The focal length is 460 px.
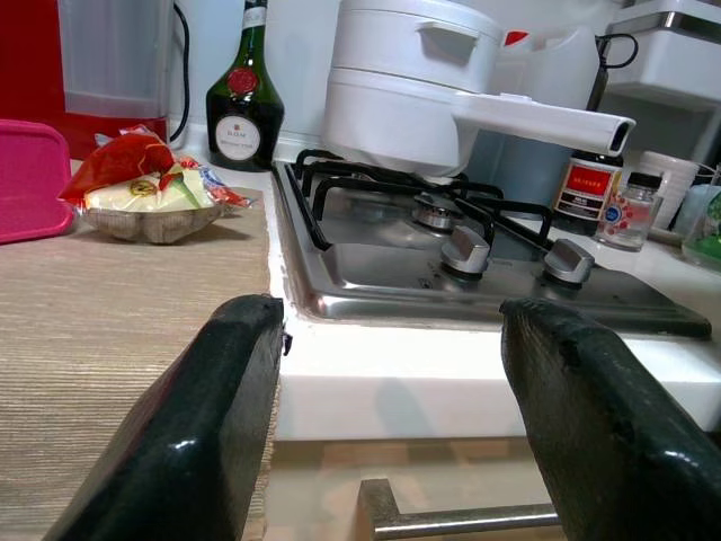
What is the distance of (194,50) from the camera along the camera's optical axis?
2.102 feet

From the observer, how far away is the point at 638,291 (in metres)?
0.34

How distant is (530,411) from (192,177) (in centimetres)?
25.9

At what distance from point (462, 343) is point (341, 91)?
1.214ft

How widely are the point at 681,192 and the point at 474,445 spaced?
623 millimetres

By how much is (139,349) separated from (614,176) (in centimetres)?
60.0

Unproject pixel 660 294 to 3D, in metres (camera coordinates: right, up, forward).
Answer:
(0.229, -0.024, 0.340)

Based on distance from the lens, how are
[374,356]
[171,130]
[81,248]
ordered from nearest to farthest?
[374,356] → [81,248] → [171,130]

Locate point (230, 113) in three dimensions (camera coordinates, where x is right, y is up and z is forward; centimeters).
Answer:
(-16.2, 18.9, 57.4)

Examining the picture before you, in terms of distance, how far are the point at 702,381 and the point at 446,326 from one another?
0.14m

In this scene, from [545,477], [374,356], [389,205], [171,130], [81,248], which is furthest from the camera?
[171,130]

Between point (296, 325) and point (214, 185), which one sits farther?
point (214, 185)

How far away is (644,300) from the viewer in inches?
12.68

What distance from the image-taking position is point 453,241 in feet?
0.98

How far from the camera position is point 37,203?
0.26 meters

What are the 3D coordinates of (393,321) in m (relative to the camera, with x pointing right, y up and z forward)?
(0.019, -0.032, 0.247)

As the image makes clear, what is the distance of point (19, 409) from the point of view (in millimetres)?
154

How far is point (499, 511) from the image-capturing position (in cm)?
24.4

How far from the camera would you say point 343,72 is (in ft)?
1.67

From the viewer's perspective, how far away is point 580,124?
1.338ft

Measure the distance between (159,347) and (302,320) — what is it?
73 millimetres

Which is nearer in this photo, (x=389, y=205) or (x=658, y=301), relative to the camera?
(x=658, y=301)

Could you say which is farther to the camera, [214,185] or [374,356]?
[214,185]
